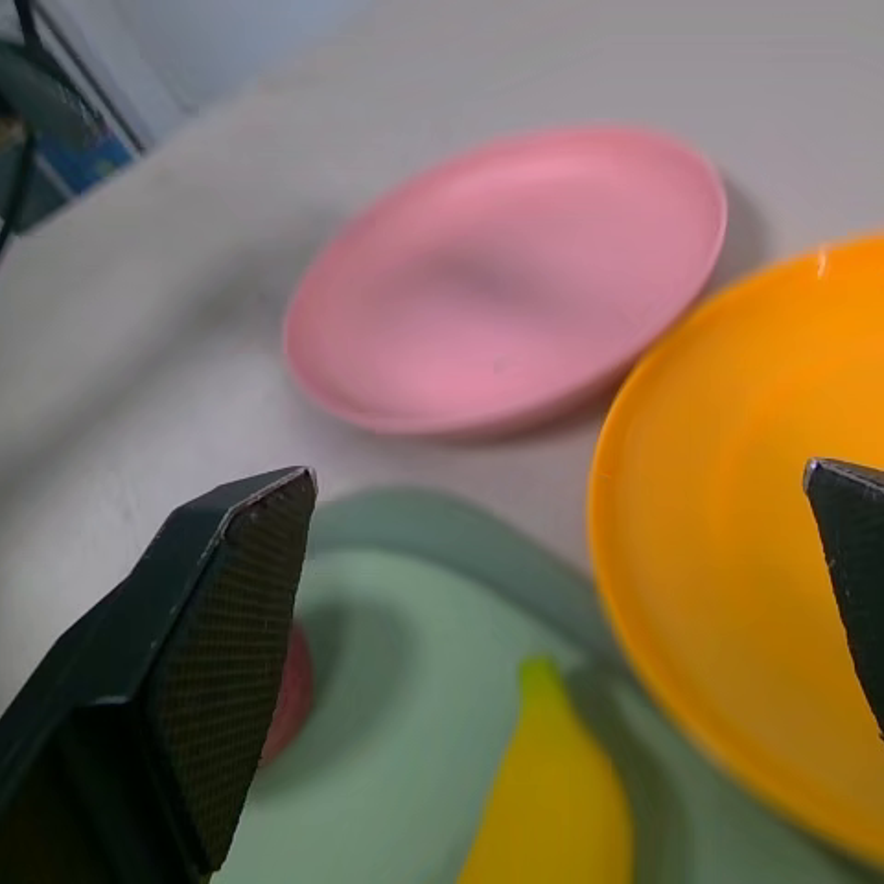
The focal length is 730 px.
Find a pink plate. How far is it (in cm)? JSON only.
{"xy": [503, 284], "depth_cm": 31.1}
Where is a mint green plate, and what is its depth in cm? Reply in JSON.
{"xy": [417, 643], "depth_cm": 21.2}
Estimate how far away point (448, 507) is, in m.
0.24
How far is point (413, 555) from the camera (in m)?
0.23
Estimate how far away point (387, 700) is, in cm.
20.3
